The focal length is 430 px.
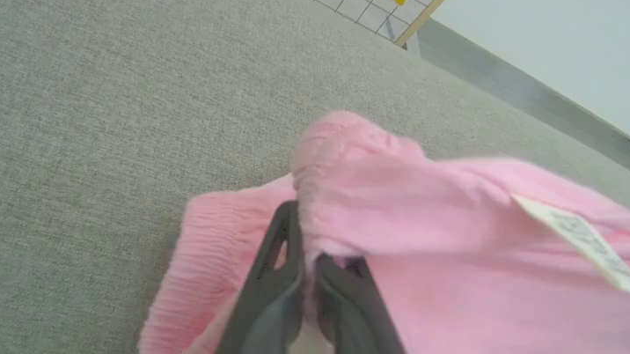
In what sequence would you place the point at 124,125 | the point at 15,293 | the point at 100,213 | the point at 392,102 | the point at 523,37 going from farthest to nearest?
1. the point at 523,37
2. the point at 392,102
3. the point at 124,125
4. the point at 100,213
5. the point at 15,293

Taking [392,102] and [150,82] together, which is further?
[392,102]

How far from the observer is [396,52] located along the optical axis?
348 mm

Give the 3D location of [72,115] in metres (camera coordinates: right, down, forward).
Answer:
(-0.100, -0.026, 0.174)

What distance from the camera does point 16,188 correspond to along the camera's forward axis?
0.150 metres

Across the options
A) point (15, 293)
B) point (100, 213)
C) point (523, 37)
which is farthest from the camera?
point (523, 37)

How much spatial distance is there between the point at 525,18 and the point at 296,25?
871 millimetres

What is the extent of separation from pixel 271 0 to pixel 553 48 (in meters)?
0.966

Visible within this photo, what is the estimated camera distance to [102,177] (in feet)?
0.552

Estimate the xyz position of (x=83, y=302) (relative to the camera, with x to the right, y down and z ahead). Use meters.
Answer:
(-0.080, 0.043, 0.145)

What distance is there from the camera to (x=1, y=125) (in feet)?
0.515

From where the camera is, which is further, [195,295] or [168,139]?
[168,139]

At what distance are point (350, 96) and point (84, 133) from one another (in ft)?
0.526

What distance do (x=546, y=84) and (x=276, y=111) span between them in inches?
43.46

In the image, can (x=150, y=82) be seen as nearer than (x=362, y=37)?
Yes

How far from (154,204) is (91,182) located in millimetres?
25

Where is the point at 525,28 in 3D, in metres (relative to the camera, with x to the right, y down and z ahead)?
(0.472, -0.334, 0.995)

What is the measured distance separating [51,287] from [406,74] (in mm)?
273

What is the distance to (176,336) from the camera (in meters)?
0.138

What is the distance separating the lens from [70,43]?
0.622 feet

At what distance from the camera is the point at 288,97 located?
245mm

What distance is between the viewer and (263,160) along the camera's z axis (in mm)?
213

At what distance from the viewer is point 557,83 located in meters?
1.121
